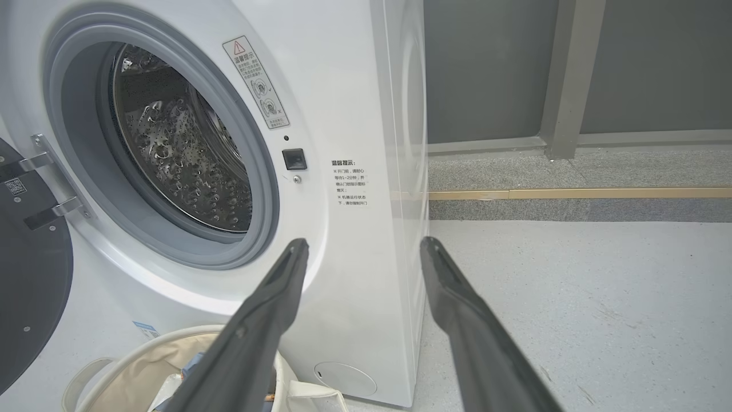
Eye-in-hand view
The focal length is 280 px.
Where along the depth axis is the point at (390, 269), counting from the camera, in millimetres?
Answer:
About 316 millimetres
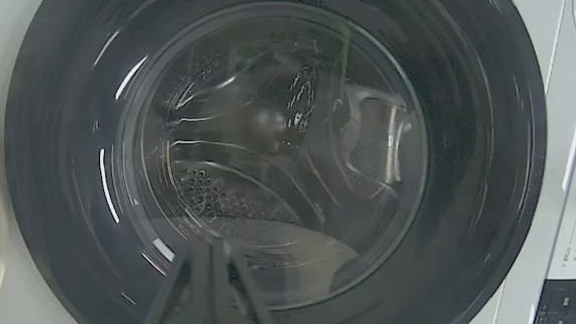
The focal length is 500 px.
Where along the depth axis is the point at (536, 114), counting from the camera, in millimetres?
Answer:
About 431 millimetres
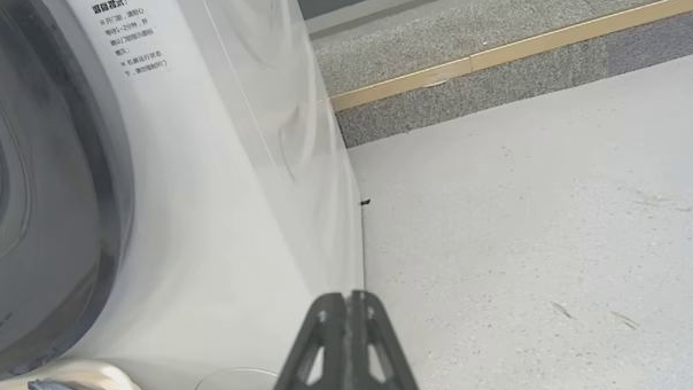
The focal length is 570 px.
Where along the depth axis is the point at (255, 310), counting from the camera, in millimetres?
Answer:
About 502 millimetres
